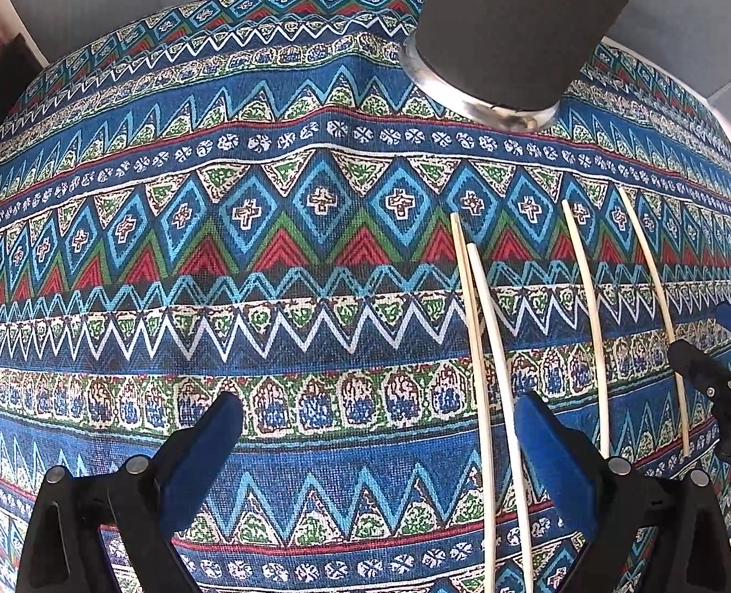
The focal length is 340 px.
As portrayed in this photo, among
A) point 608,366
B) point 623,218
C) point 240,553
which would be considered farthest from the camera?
point 623,218

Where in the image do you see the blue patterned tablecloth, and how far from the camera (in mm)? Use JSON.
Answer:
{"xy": [213, 300], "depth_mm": 132}

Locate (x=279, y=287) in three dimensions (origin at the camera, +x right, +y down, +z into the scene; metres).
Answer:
(-0.035, -0.004, 0.134)

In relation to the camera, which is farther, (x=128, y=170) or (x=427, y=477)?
(x=128, y=170)

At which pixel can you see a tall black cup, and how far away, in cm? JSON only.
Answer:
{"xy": [515, 27], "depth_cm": 11.3}

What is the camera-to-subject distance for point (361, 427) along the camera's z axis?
0.406 ft

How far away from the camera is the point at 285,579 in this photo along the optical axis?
0.335ft

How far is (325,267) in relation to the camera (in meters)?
0.138

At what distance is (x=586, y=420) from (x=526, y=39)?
0.194 m

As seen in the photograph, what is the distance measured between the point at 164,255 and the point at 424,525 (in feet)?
0.541

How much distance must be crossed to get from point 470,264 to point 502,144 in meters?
0.085

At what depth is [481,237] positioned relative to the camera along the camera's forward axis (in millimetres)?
151

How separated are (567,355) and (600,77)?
0.945 ft

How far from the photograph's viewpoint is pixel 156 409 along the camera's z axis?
0.382 feet

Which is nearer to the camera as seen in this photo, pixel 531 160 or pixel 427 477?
pixel 427 477

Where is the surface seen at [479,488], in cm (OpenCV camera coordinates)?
(4.8, 8.1, 11.9)

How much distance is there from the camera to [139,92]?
16.3 centimetres

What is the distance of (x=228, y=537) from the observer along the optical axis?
105 mm

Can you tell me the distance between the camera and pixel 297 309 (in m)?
0.133
